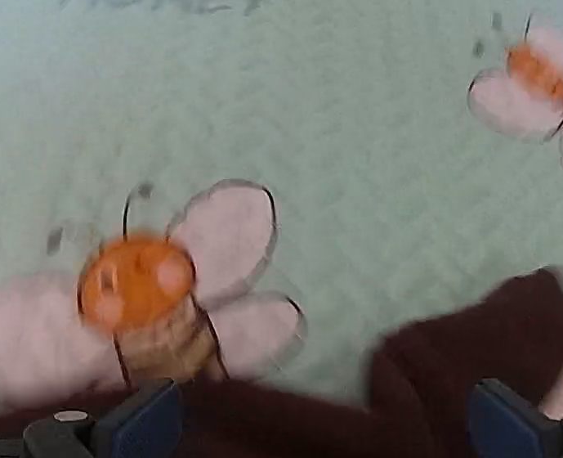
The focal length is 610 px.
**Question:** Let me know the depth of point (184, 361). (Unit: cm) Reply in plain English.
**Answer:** The camera is separated from point (184, 361) by 22.5cm.

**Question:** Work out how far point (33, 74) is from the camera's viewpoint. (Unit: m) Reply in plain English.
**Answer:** The camera is separated from point (33, 74) by 0.298m.

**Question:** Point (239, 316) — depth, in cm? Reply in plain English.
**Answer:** Point (239, 316) lies at roughly 24.2cm from the camera.

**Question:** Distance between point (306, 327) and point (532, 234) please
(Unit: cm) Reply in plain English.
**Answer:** In the real scene, point (306, 327) and point (532, 234) are separated by 14.1cm, point to point.

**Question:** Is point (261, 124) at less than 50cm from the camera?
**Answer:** yes

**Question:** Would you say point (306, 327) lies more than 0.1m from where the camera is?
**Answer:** yes

